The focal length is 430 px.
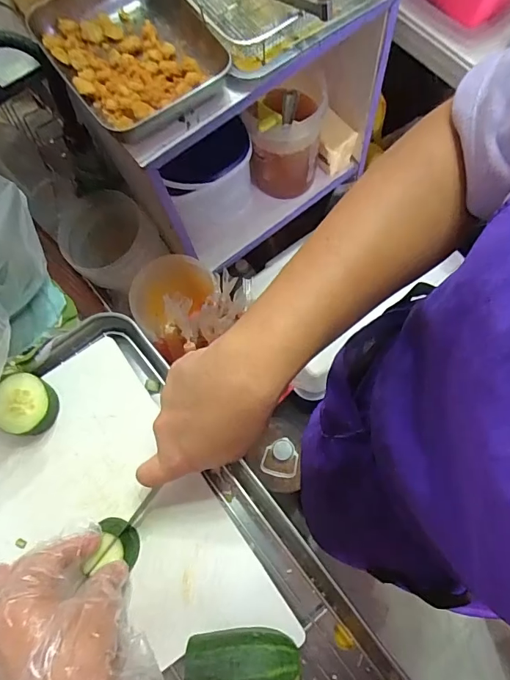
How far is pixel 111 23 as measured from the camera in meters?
0.69

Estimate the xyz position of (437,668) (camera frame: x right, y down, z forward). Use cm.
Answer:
(48.3, 87.3, 104.6)

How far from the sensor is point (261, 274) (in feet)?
3.29

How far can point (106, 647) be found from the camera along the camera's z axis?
0.22 m

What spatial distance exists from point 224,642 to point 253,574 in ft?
0.17

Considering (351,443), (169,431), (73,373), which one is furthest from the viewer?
(351,443)

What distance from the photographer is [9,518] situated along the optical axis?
33.2 centimetres

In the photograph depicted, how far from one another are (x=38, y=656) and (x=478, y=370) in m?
0.26

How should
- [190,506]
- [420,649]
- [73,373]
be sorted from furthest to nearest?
[420,649]
[73,373]
[190,506]

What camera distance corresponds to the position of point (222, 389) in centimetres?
24.6

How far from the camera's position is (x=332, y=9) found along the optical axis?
690 millimetres

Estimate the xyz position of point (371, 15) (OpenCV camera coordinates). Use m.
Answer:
(0.175, -0.479, 0.676)

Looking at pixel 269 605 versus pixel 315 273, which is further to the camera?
pixel 269 605

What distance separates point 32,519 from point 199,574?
0.439ft

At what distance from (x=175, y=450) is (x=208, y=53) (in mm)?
588

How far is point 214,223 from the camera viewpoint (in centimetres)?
92.6

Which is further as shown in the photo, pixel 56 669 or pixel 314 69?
pixel 314 69

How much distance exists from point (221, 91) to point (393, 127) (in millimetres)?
701

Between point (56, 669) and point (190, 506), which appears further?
point (190, 506)

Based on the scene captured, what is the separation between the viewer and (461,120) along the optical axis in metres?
0.26

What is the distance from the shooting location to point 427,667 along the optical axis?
41.38 inches

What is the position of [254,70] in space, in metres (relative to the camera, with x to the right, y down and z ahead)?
(0.001, -0.372, 0.640)

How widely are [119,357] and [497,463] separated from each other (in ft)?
0.94
